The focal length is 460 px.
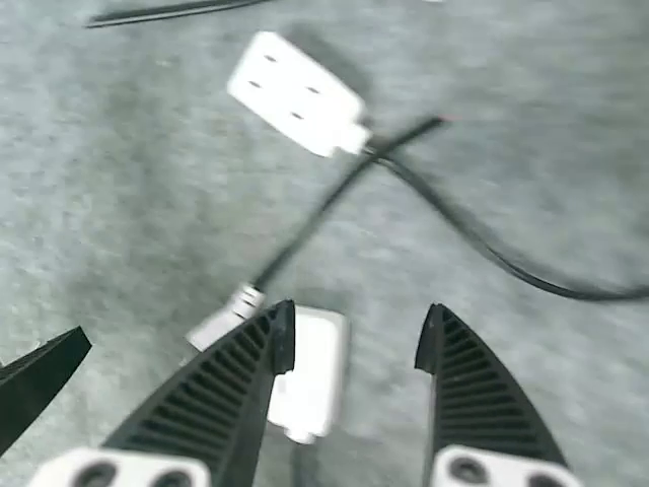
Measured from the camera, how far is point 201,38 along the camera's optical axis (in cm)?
21.6

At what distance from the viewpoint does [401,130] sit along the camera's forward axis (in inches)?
7.61

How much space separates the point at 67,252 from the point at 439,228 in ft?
0.646

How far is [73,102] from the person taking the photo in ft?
0.785

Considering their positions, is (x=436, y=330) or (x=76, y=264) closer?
(x=436, y=330)

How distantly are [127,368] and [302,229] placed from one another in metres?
0.125

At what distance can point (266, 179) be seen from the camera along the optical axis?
0.696 ft

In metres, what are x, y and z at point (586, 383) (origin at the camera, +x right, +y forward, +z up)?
(0.099, 0.181, -0.055)

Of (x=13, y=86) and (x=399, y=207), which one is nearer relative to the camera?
(x=399, y=207)

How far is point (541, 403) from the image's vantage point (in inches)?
7.34

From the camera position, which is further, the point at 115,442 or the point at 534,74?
the point at 534,74

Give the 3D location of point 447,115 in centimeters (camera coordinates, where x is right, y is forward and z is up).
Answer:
(4.6, 18.7, 5.3)

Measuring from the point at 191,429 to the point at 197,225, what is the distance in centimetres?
15.3

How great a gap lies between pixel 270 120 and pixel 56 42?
135 millimetres

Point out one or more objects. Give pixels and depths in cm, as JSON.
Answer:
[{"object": "loose two-prong plug", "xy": [218, 323], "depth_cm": 22.5}]

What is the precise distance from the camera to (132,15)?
22.5 centimetres

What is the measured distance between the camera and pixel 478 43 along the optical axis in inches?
7.17

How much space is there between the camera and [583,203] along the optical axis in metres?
0.176
